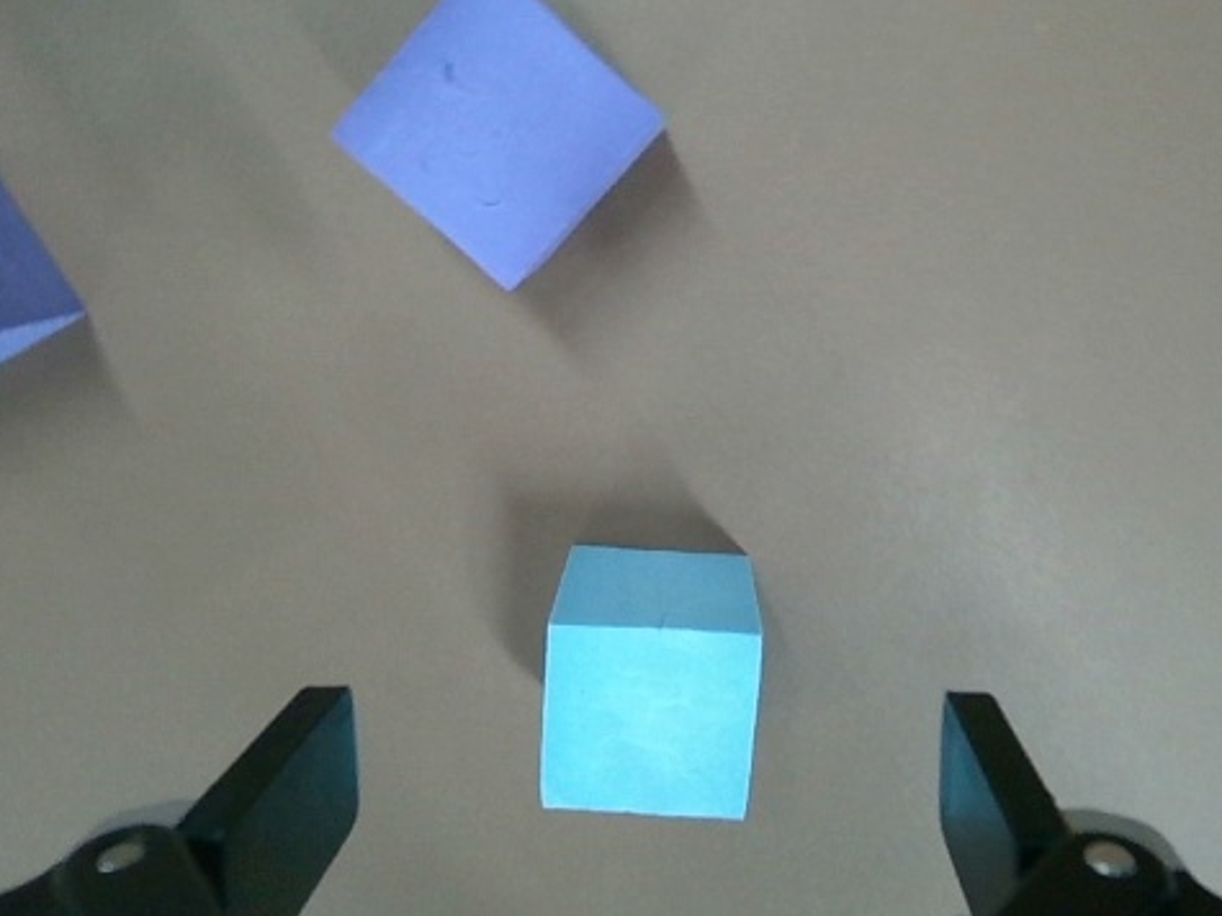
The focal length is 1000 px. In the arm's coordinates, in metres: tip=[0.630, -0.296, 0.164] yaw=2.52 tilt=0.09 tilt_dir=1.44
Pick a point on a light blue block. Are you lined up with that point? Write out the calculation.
Light blue block: at (652, 677)
Spot straight below the gripper: (656, 474)
Offset right in the image ≈ -0.002 m
Offset up in the image ≈ -0.042 m
Image right, in the arm's axes = (cos(yaw), sin(yaw)) = (cos(2.52), sin(2.52)) = (-0.813, 0.582)
Image up, in the arm's axes = (-sin(yaw), cos(yaw)) = (-0.582, -0.813)
Move = offset right × image right + offset up × image up = -0.002 × (-0.813, 0.582) + (-0.042) × (-0.582, -0.813) = (0.026, 0.033) m
Goal = tip + move = (0.630, -0.296) + (0.026, 0.033) = (0.656, -0.263) m
Length of the move = √(0.026² + 0.033²) = 0.042 m
Lined up (within 0.02 m)? 0.042 ≥ 0.02, so no
